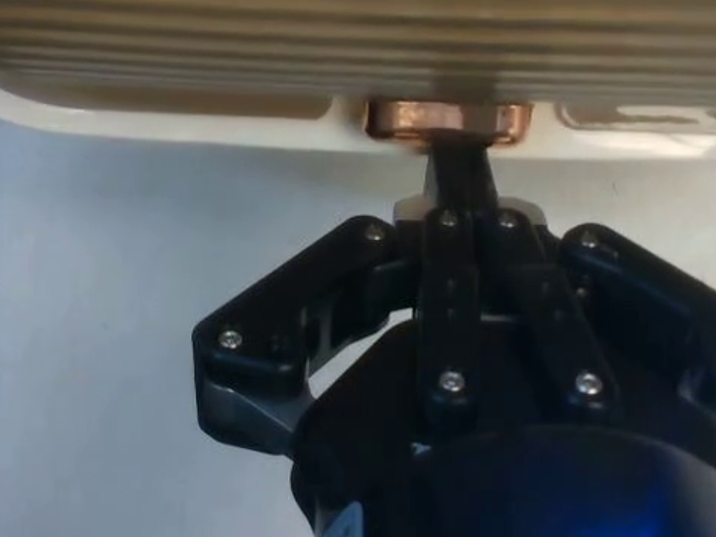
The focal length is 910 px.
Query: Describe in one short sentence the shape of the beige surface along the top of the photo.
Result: It is ribbed, with long parallel ridges running across it.
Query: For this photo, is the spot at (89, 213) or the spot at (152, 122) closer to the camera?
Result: The spot at (152, 122) is nearer.
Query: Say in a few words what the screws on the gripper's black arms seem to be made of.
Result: Shiny silver metal
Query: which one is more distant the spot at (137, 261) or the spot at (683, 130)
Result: That would be the spot at (137, 261).
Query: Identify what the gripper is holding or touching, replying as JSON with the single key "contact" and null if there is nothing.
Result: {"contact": "copper-coloured handle"}
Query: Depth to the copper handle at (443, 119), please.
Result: 24.8 centimetres.
